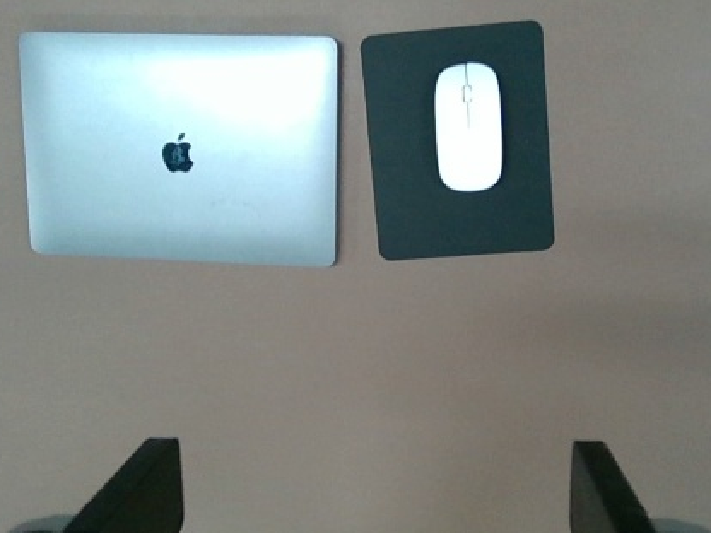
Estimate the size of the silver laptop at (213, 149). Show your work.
True size ≈ 30.3 cm
Endpoints: (26, 147), (335, 151)
Size in the image = √((335 - 26)² + (151 - 147)²) = 309 px
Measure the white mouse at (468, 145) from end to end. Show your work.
True size ≈ 11.1 cm
Endpoints: (465, 63), (471, 190)
Size in the image = √((471 - 465)² + (190 - 63)²) = 127 px
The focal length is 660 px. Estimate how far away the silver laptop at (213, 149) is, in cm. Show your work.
Depth = focal length · true size / size in the image = 660 · 30.3 / 309 = 64.7 cm
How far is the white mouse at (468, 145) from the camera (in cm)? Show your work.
Depth = focal length · true size / size in the image = 660 · 11.1 / 127 = 57.7 cm
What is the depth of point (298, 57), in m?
0.60
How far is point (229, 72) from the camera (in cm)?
60.5
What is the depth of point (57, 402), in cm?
67.2
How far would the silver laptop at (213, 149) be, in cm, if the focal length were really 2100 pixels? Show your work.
Depth = focal length · true size / size in the image = 2100 · 30.3 / 309 = 205.9 cm
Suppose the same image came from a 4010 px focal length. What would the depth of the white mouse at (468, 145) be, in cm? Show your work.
Depth = focal length · true size / size in the image = 4010 · 11.1 / 127 = 350.5 cm
